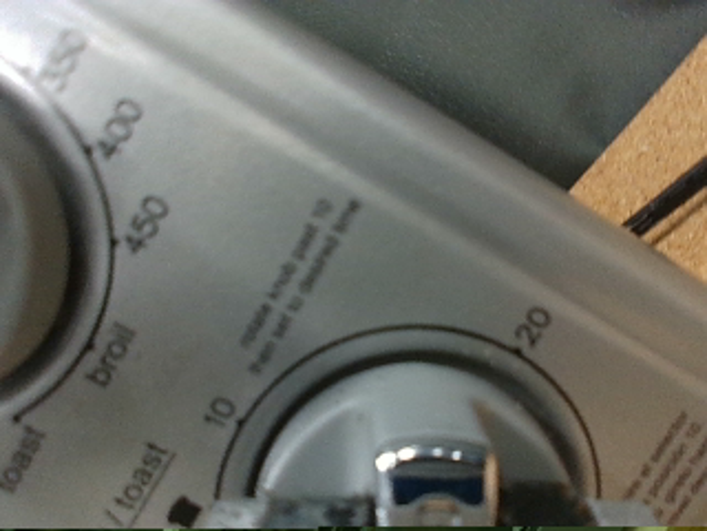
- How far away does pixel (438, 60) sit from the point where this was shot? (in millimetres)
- 311mm
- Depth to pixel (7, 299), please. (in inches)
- 2.5in
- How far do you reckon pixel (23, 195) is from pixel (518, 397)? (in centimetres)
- 5.4cm
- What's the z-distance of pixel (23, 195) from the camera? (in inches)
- 2.5in
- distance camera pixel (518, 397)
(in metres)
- 0.075m
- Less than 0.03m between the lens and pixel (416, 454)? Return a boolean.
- False
